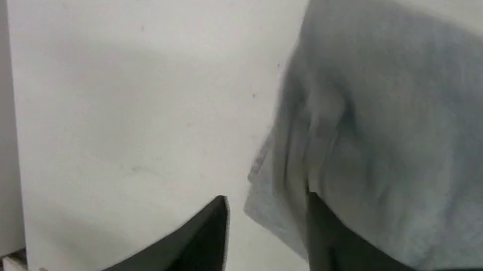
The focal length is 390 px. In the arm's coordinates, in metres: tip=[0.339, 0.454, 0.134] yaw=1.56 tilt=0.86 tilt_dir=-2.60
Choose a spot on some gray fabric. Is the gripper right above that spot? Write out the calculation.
Gray fabric: pixel (445, 143)
Spot straight below the gripper: (361, 157)
Gap right in the image ≈ 0.048 m
Gap up in the image ≈ 0.012 m
Image right, in the arm's axes = (cos(yaw), sin(yaw)) = (cos(1.56), sin(1.56)) = (0.011, 1.000)
Image up, in the arm's axes = (-sin(yaw), cos(yaw)) = (-1.000, 0.011)
Move = gap right × image right + gap up × image up = 0.048 × (0.011, 1.000) + 0.012 × (-1.000, 0.011) = (-0.011, 0.048) m
New position = tip + move = (0.339, 0.454) + (-0.011, 0.048) = (0.328, 0.502) m
Length of the move = √((-0.011)² + 0.048²) = 0.049 m
Lined up (within 0.02 m)? 0.049 ≥ 0.02, so no
